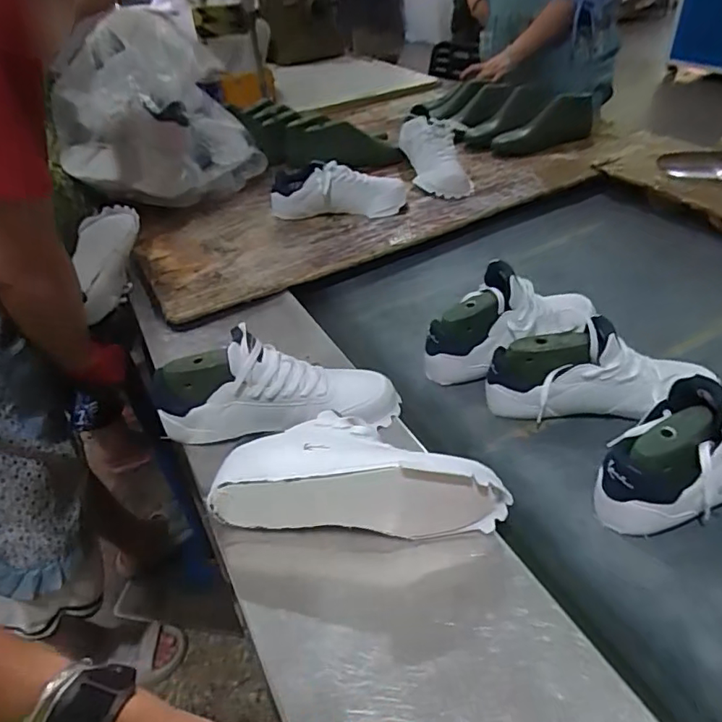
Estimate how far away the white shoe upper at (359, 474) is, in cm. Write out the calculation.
Edge pixels: (212, 482), (513, 501)
Physical span ≈ 30.0 cm
Span in pixels = √((513 - 212)² + (501 - 482)²) = 302 px
Focal length ≈ 540 px
Distance = focal length · physical span / span in pixels = 540 · 30.0 / 302 = 53.6 cm
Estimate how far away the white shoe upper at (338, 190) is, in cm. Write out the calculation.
Edge pixels: (271, 191), (407, 189)
Physical span ≈ 27.7 cm
Span in pixels = √((407 - 271)² + (191 - 189)²) = 136 px
Distance = focal length · physical span / span in pixels = 540 · 27.7 / 136 = 110.0 cm
